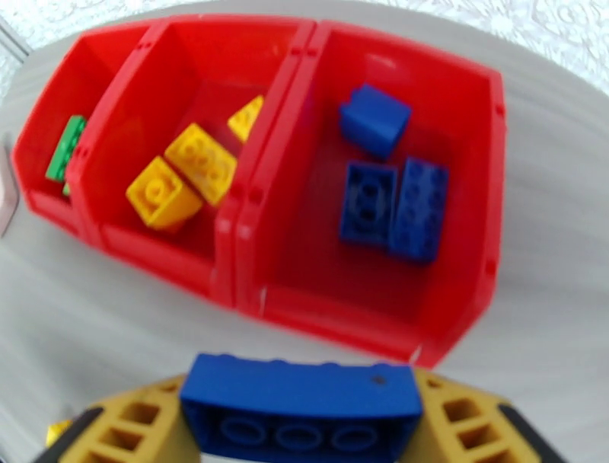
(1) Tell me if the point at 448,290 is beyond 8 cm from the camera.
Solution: yes
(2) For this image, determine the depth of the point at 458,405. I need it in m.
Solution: 0.064
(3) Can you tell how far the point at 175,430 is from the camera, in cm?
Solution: 5.5
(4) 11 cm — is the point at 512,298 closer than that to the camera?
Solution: no
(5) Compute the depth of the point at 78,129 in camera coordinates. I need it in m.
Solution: 0.227
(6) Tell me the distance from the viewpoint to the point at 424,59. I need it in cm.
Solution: 15.7
